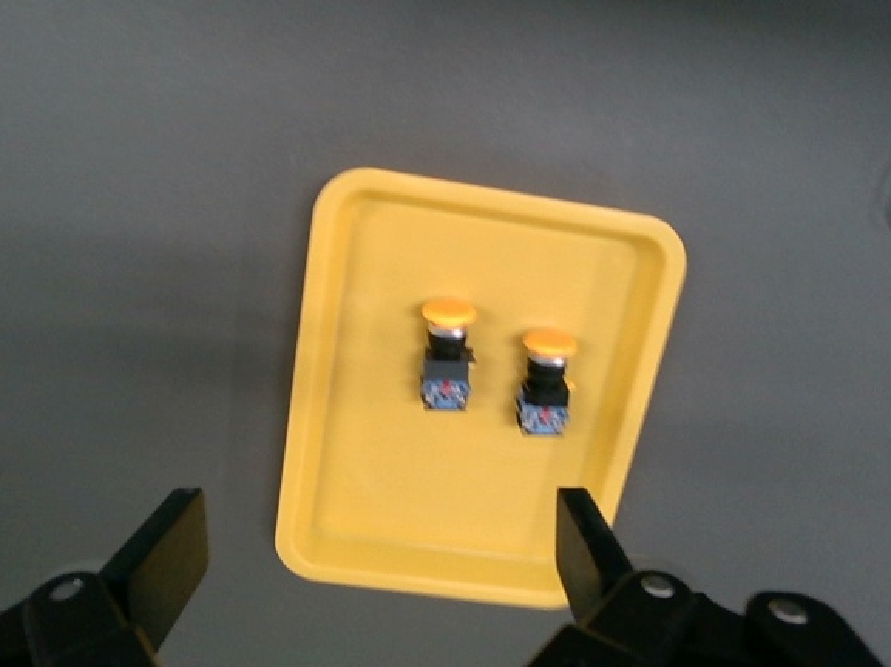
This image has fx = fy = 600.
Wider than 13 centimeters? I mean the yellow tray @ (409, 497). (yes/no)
yes
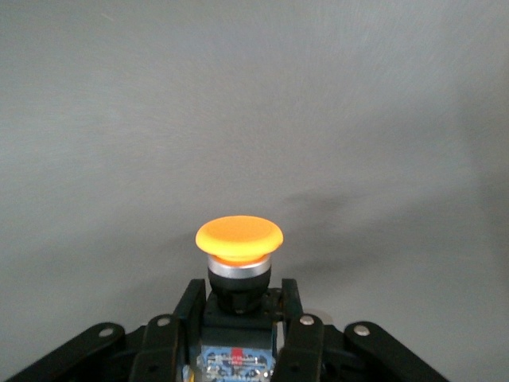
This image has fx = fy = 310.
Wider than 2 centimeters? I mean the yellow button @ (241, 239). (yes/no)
yes
